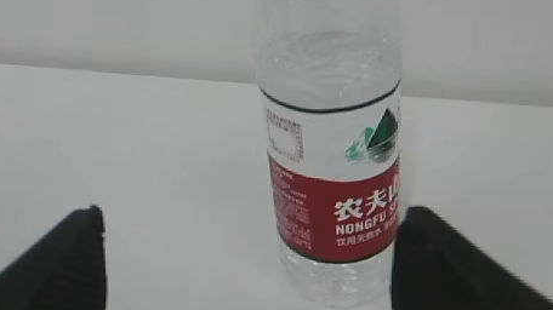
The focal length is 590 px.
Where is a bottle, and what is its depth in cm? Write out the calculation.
Pixel: (326, 45)
Edges: (256, 72), (400, 72)
Size in the image = 400 − 256 = 144 px
Actual size ≈ 6.1 cm
Distance from the camera = focal length × actual size ÷ size in the image = 590 × 6.1 ÷ 144 = 25.0 cm
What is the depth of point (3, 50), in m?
0.613
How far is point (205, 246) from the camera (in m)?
0.352
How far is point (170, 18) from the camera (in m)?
0.524
